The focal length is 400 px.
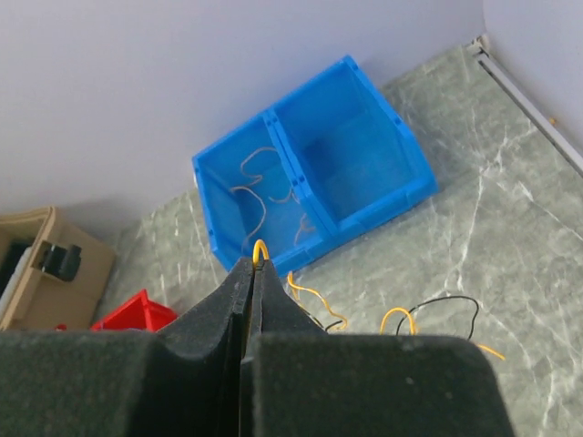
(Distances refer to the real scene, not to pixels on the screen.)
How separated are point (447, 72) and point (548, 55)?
0.162 metres

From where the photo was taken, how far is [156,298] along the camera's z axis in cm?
70.5

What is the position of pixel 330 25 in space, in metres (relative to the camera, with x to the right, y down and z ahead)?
(0.058, -0.294, 0.601)

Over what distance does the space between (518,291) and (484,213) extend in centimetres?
10.8

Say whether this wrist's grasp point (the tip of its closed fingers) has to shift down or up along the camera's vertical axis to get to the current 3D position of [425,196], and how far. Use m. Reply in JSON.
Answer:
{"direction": "up", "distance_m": 0.048}

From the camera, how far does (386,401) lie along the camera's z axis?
0.099 feet

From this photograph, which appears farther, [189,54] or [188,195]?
[188,195]

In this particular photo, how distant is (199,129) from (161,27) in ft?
0.625

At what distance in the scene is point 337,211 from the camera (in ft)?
2.009

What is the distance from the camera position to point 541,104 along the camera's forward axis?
573mm

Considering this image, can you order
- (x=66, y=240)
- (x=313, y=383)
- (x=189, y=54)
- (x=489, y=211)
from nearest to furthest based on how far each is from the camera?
(x=313, y=383) < (x=489, y=211) < (x=189, y=54) < (x=66, y=240)

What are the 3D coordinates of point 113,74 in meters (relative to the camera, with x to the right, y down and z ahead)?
(-0.275, -0.223, 0.592)

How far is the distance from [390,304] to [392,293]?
1.5 cm

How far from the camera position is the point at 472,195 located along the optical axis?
0.537m

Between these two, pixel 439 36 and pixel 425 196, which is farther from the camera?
pixel 439 36

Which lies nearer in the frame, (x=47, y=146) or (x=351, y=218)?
(x=351, y=218)

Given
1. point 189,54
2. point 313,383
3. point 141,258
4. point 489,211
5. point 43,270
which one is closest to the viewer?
point 313,383

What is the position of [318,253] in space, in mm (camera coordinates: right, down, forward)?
(37, 50, 564)

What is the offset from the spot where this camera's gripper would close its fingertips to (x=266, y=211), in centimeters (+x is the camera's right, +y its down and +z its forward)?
(-3.0, -3.0, 53.0)

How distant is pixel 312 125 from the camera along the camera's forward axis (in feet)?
2.206

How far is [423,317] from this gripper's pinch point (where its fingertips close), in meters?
0.398

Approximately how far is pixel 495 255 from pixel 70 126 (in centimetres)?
67.3

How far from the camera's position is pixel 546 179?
19.87 inches

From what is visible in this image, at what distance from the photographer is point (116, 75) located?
1.950ft

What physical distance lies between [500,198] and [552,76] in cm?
17.1

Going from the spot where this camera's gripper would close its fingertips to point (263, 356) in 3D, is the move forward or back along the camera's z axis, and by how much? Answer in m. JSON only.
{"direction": "back", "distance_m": 0.117}

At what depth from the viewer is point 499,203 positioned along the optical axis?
51.7cm
